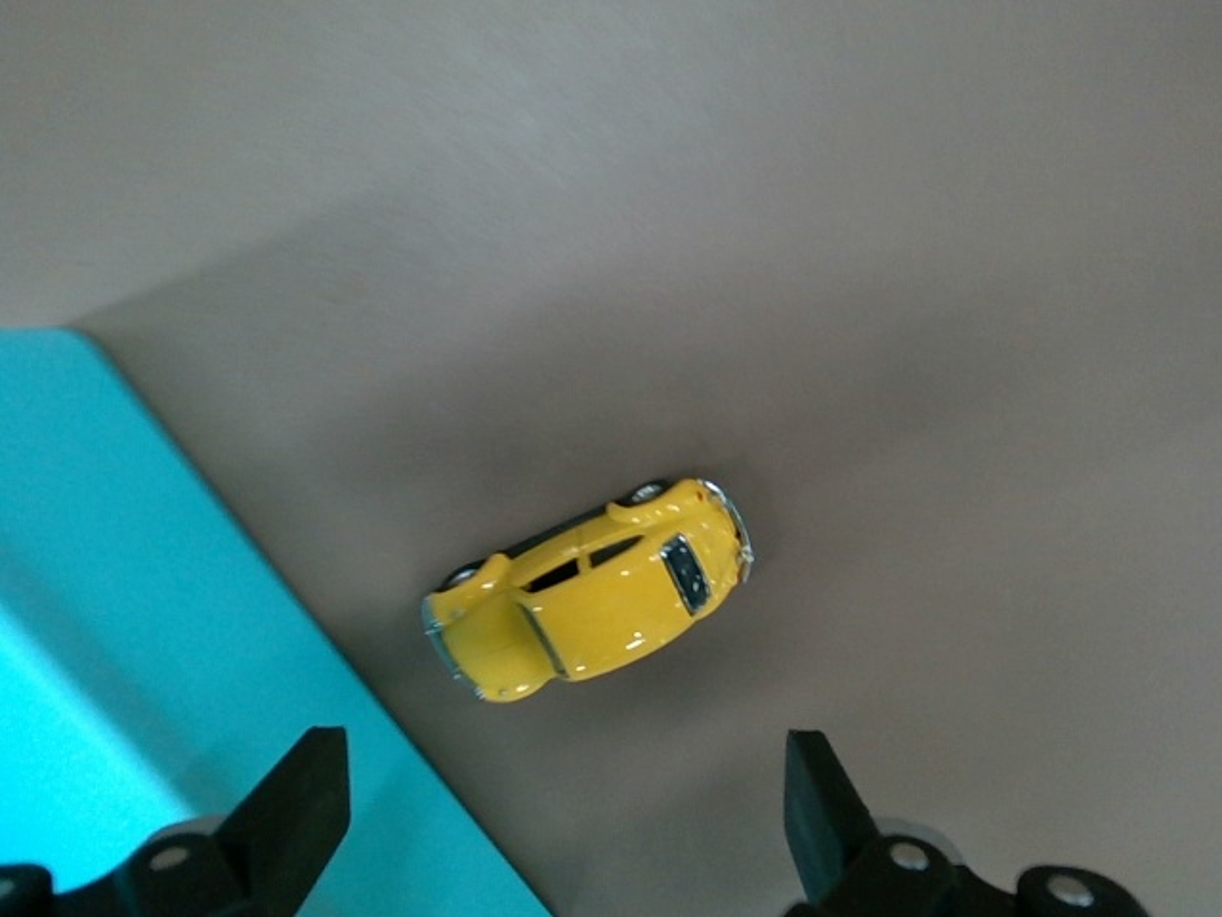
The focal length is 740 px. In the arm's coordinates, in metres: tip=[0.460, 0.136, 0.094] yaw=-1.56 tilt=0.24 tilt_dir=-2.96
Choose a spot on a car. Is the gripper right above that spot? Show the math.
Car: pixel (589, 598)
Going straight down, the gripper lands at: (573, 603)
Offset right in the image ≈ 0.004 m
Offset up in the image ≈ 0.001 m
Image right, in the arm's axes = (cos(yaw), sin(yaw)) = (cos(-1.56), sin(-1.56)) = (0.011, -1.000)
Image up, in the arm's axes = (-sin(yaw), cos(yaw)) = (1.000, 0.011)
Move = offset right × image right + offset up × image up = 0.004 × (0.011, -1.000) + 0.001 × (1.000, 0.011) = (0.001, -0.004) m
Target = tip + move = (0.460, 0.136) + (0.001, -0.004) = (0.461, 0.132) m
Distance to move = √(0.001² + (-0.004)²) = 0.004 m
Lined up (within 0.02 m)? 0.004 < 0.02, so yes
